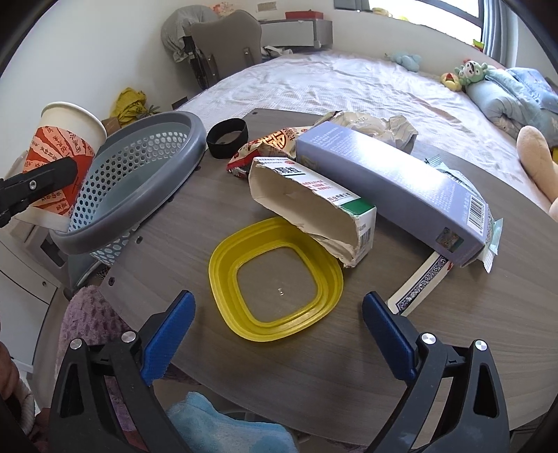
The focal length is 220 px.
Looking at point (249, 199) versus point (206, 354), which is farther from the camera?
point (249, 199)

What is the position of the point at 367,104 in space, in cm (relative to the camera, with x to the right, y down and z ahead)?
(24.7, -36.6, 48.9)

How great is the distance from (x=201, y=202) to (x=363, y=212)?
0.450 ft

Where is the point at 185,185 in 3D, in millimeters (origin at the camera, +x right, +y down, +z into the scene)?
(-95, -48, 198)

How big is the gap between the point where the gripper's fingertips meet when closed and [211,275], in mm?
45

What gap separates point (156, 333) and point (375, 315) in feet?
0.332

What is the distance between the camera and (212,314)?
4.92 inches

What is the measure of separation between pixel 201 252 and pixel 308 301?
0.085 meters

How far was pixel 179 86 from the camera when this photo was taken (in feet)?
4.089

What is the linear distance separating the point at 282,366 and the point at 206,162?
0.206m

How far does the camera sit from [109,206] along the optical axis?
0.312 meters

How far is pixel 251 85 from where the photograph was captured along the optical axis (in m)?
0.629

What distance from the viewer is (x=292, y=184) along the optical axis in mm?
124

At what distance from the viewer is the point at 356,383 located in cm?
9.4

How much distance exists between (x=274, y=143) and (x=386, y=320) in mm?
183

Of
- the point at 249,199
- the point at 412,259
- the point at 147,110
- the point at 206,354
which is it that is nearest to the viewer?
the point at 206,354

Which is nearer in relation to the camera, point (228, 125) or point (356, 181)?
point (356, 181)

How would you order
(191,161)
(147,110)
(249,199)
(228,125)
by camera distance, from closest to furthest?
(249,199)
(191,161)
(228,125)
(147,110)

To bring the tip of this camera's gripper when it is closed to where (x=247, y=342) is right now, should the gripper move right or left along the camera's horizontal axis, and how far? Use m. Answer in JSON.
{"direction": "left", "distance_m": 0.020}

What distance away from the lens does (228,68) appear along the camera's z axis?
1042mm

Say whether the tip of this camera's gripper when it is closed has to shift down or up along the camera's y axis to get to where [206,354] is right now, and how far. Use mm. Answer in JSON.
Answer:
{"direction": "down", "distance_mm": 37}

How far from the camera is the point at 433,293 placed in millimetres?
115

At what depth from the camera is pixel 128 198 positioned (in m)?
0.156

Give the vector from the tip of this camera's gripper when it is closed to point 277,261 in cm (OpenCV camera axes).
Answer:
(-0.2, -1.8, 1.3)

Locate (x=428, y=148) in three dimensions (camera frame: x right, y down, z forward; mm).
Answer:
(187, -106, 205)

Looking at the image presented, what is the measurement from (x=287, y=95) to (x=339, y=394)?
0.667 metres

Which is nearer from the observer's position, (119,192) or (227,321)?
(227,321)
